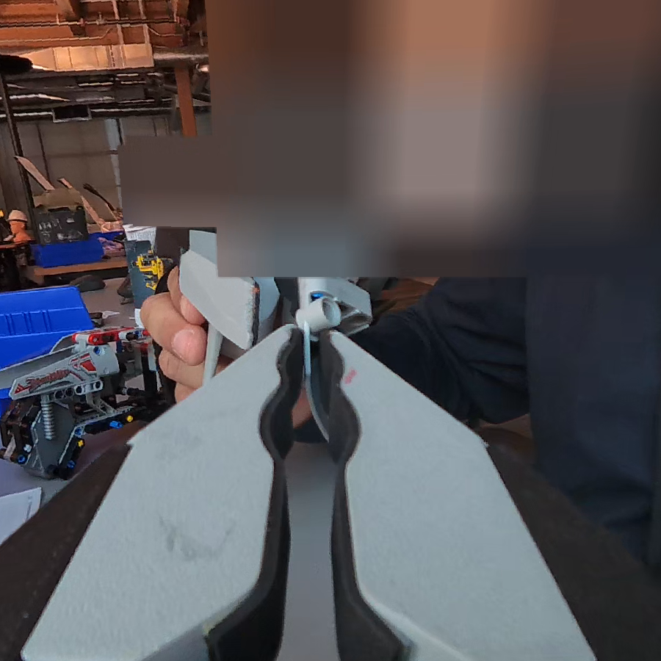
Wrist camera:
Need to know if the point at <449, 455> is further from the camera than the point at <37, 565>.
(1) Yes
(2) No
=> 1
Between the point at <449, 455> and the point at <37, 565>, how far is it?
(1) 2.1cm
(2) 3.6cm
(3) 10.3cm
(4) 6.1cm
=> 4
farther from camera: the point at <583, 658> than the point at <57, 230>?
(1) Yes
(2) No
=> 2
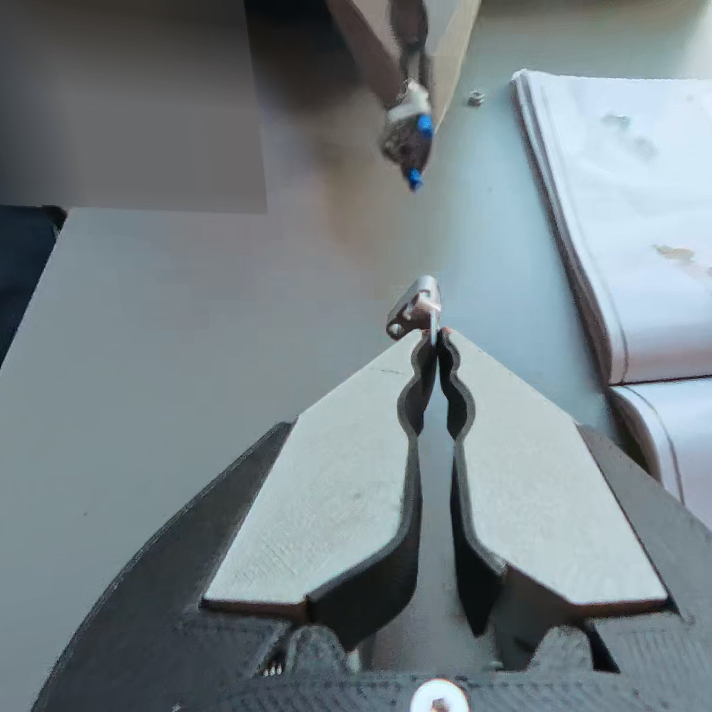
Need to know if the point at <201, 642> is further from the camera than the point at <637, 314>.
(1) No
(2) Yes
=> 1
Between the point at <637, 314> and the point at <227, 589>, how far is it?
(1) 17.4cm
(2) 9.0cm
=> 1
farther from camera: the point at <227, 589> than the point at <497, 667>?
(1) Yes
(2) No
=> 2
